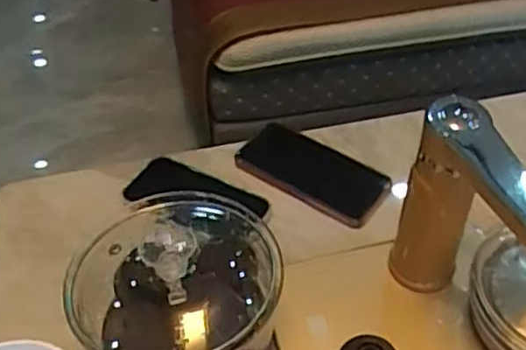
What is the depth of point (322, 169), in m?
0.694
